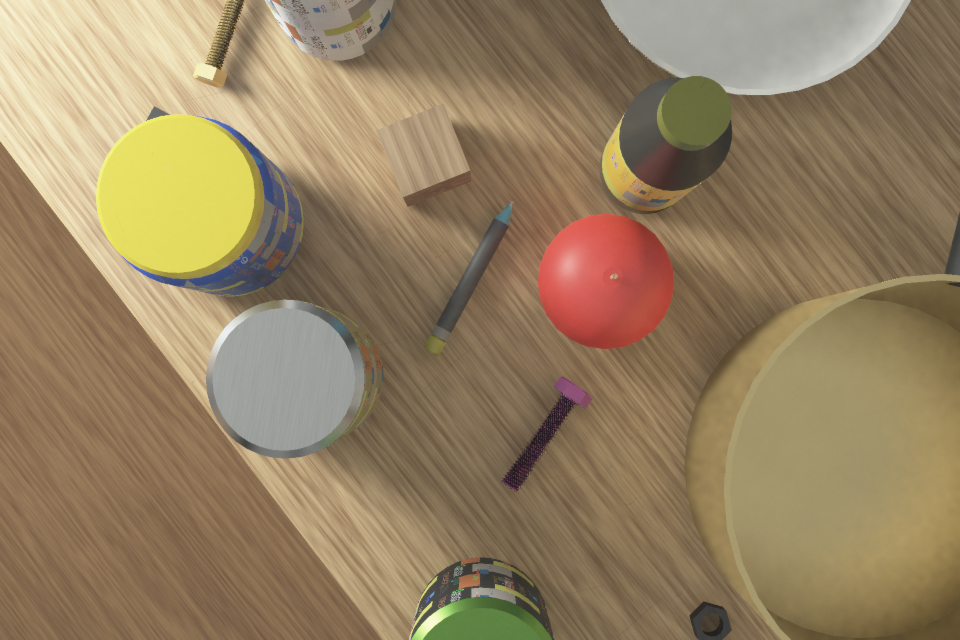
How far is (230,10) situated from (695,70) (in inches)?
10.19

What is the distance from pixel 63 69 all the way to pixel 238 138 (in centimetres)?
16.6

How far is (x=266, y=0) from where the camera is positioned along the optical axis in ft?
1.820

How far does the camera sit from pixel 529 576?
0.625 metres

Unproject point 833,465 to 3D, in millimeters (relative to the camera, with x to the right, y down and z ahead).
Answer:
(196, 81, 623)

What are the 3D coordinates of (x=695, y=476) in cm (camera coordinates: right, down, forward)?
(11.3, 8.2, 59.0)

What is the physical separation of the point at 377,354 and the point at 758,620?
10.17 inches

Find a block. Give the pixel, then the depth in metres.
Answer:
(425, 155), 0.594 metres

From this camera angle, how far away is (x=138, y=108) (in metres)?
0.633

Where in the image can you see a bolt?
(546,432)

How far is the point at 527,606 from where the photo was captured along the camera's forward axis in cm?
53.2

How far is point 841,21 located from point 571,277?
21.4 cm

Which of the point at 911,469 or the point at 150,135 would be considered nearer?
the point at 150,135

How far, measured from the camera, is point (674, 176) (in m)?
0.519

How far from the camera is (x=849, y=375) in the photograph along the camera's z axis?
62.4 cm

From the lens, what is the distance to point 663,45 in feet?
2.016

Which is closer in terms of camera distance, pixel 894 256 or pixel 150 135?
pixel 150 135

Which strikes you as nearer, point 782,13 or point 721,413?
point 721,413

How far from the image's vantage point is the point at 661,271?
22.58 inches
